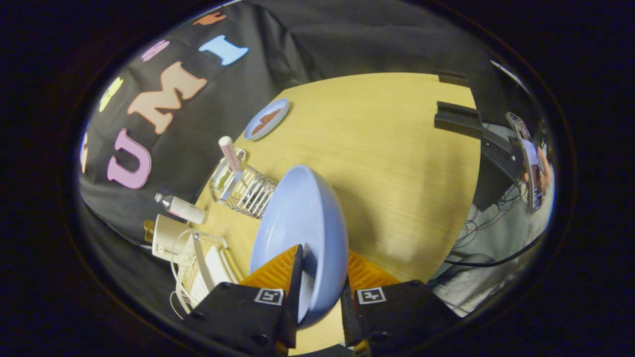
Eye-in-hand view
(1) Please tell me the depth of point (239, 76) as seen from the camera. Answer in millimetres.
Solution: 574
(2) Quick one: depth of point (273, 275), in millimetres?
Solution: 86
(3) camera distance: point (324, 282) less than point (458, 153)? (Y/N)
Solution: Y
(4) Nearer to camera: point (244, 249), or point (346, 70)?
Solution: point (244, 249)
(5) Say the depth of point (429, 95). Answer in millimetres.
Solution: 203
